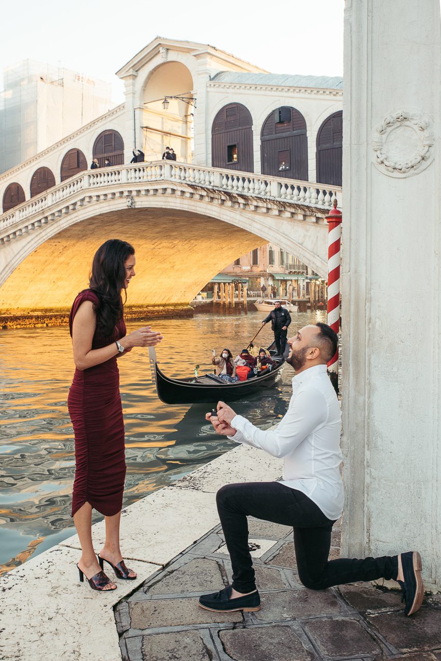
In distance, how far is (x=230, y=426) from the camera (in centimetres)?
198

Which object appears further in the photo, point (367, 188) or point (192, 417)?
point (192, 417)

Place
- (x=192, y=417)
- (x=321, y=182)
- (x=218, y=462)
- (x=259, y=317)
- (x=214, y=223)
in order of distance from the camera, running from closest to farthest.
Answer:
(x=218, y=462) < (x=192, y=417) < (x=321, y=182) < (x=214, y=223) < (x=259, y=317)

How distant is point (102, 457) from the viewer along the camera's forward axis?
7.23 ft

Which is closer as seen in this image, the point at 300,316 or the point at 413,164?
the point at 413,164

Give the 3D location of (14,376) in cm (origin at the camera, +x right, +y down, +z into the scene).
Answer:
(-328, 73, 970)

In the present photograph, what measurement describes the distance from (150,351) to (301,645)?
136 centimetres

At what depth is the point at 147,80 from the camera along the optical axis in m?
17.5

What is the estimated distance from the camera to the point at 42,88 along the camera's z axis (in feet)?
83.4

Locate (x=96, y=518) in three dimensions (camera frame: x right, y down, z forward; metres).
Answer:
(-0.75, 1.14, 3.69)

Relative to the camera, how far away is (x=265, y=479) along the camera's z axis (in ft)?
10.8

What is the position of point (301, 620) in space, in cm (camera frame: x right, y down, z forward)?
(25, 89, 187)

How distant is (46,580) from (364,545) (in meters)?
1.15

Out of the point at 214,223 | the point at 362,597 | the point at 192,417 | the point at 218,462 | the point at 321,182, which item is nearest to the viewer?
the point at 362,597

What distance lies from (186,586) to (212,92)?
51.5 ft

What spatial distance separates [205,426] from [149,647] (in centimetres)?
481

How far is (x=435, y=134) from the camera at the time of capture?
6.73 feet

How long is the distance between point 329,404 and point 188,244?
19.3 m

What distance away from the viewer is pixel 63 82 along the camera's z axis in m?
26.2

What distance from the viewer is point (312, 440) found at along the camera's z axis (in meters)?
1.93

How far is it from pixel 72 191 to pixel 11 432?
1149 cm

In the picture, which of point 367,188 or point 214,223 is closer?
point 367,188

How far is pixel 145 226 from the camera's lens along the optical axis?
61.3 feet
